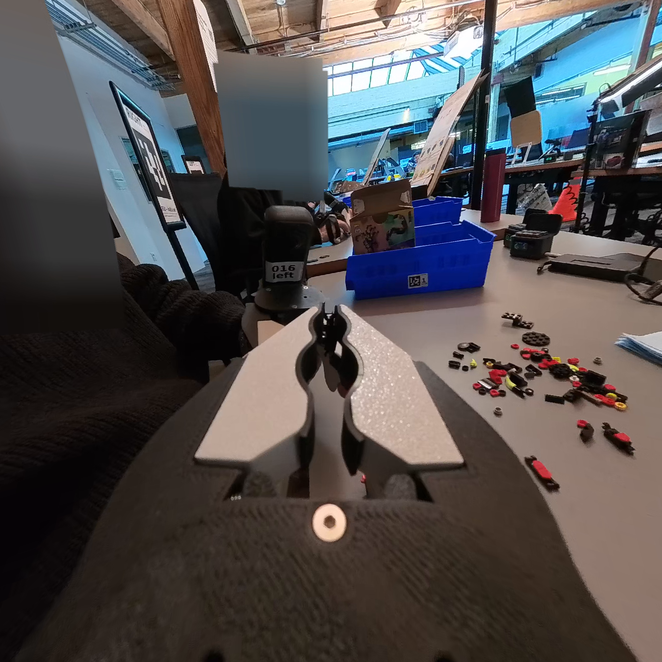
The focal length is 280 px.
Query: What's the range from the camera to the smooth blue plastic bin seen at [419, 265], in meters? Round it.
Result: It's roughly 0.56 m from the lens.
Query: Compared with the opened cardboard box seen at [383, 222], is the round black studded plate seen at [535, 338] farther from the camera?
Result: No.
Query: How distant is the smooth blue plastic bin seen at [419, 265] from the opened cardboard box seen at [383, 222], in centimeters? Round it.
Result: Close to 14 cm.
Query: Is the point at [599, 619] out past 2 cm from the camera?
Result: Yes.
